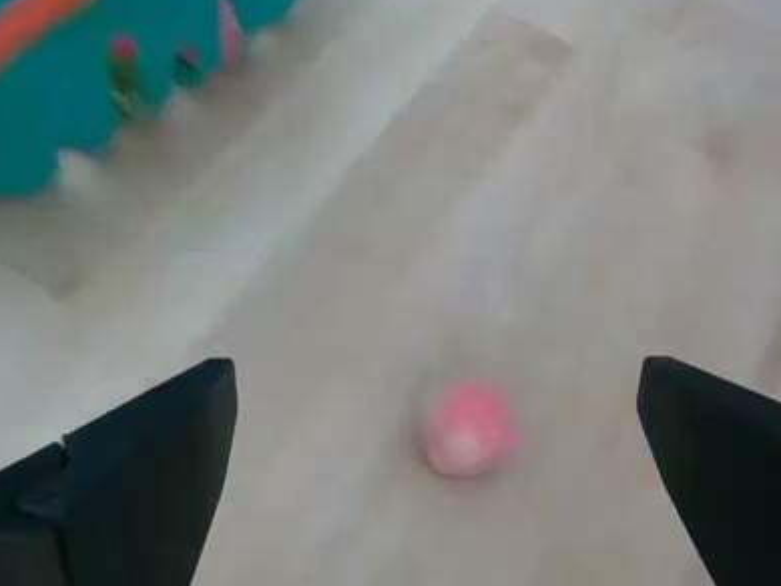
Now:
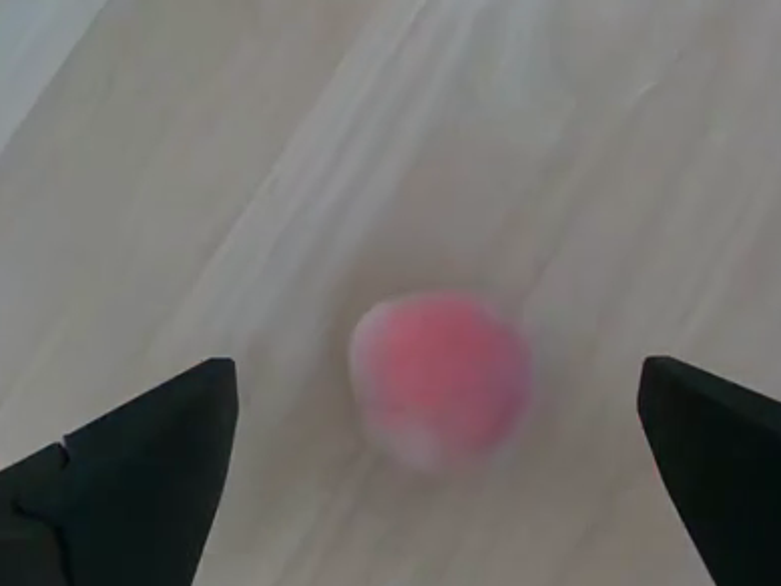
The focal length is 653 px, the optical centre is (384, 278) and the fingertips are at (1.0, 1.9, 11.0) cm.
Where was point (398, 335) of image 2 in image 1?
[453, 398]
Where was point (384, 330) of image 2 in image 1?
[445, 397]
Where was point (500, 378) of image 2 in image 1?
[504, 429]
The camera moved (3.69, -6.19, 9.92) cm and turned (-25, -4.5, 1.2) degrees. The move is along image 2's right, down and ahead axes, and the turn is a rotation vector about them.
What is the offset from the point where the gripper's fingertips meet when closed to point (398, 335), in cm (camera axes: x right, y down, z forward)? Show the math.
Match in image 1: (453, 398)
Lens distortion: small
Without the rotation = (453, 398) rotated by (25, 4.5, -1.2) degrees = (507, 106)
Parallax in y = 106 - 335 = -229 px
Pixels from centre = 106 - 278 = -172 px
Depth = (focal length * move down - pixels from centre * move ahead) / parallax = (653 * (-6.19) - (-172) * 9.92) / (-229) = (-4042.07 - (-1706.24)) / (-229) = -2335.83 / (-229) = 10.2 cm
Right of the camera = (x - centre x) * depth / focal length = (398 - 384) * 10.2 / 653 = 0.2 cm
Down from the camera = (y - centre y) * depth / focal length = (335 - 278) * 10.2 / 653 = 0.9 cm
Offset = (right, down, depth) - fingertips = (0.2, 0.9, 10.2) - (1.0, 1.9, 11.0) = (-0.8, -1.0, -0.8) cm
Is that point where the fingertips would close? maybe
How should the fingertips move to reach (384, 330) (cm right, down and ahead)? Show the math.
Match in image 1: (445, 397)
Lens distortion: small
Without the rotation = (445, 397) rotated by (25, 4.5, -1.2) degrees = (499, 105)
Parallax in y = 105 - 330 = -225 px
Pixels from centre = 105 - 278 = -173 px
Depth = (focal length * move down - pixels from centre * move ahead) / parallax = (653 * (-6.19) - (-173) * 9.92) / (-225) = (-4042.07 - (-1716.16)) / (-225) = -2325.91 / (-225) = 10.3 cm
Right of the camera = (x - centre x) * depth / focal length = (384 - 384) * 10.3 / 653 = 0.0 cm
Down from the camera = (y - centre y) * depth / focal length = (330 - 278) * 10.3 / 653 = 0.8 cm
Offset = (right, down, depth) - fingertips = (0.0, 0.8, 10.3) - (1.0, 1.9, 11.0) = (-1.0, -1.1, -0.7) cm
Is that point where the fingertips would close? maybe
